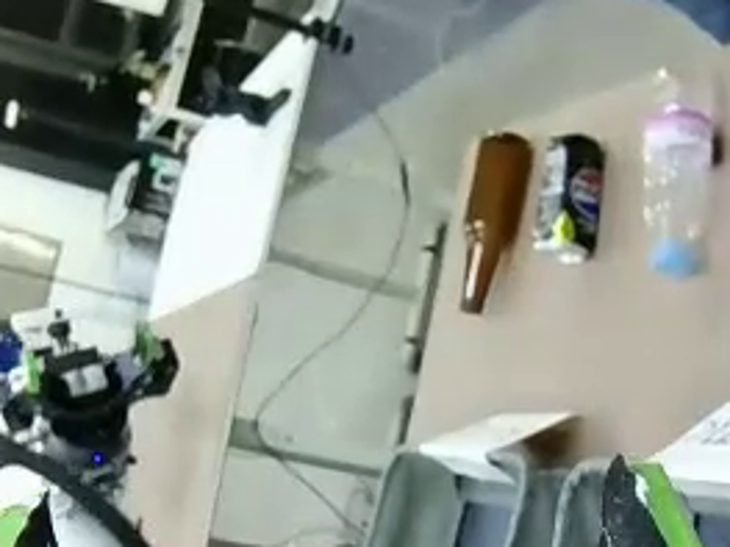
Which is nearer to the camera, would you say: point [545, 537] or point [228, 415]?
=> Out of point [545, 537] and point [228, 415], closest to the camera is point [545, 537].
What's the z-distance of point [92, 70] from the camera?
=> The range from the camera to point [92, 70] is 17.2 feet.
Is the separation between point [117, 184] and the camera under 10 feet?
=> Nope.
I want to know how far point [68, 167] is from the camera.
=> The camera is separated from point [68, 167] by 18.0 feet.
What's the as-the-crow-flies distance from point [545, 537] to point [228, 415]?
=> Between point [545, 537] and point [228, 415], the distance is 4.3 feet.
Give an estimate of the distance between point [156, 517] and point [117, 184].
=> Measured point to point, point [156, 517] and point [117, 184] are 11.7 feet apart.
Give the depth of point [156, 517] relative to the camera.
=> The depth at point [156, 517] is 7.3 feet.
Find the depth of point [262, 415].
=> The photo places point [262, 415] at a depth of 7.3 feet.
